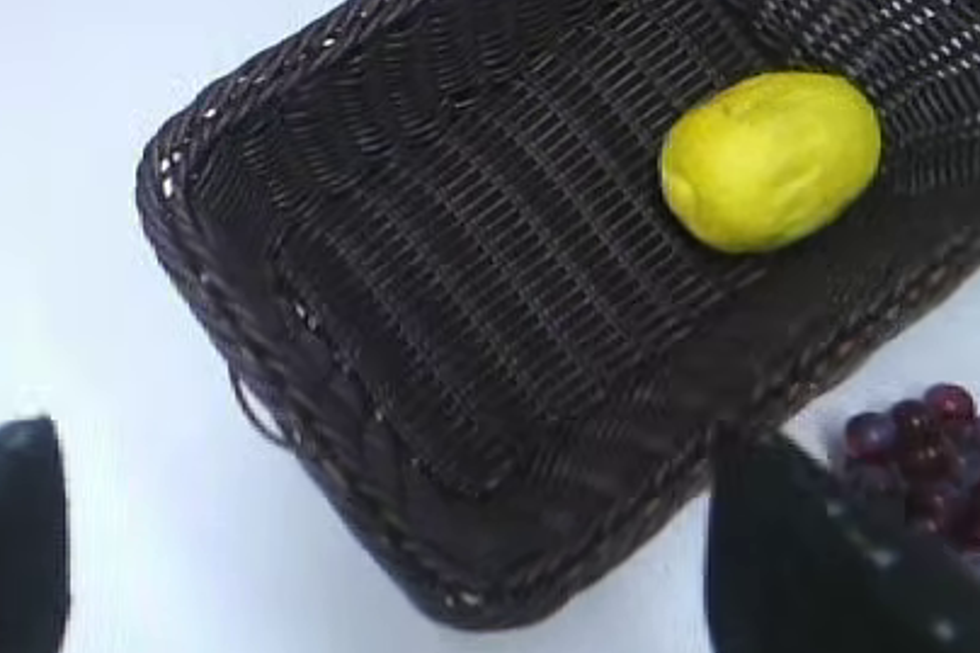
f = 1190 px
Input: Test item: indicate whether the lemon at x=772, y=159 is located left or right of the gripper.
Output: From what I can see, right.
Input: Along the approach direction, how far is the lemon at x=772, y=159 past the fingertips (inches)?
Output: Around 13.3 in to go.
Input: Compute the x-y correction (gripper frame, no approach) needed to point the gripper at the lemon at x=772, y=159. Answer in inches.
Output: It's 6.1 in to the right and 3.2 in down in the gripper's frame.
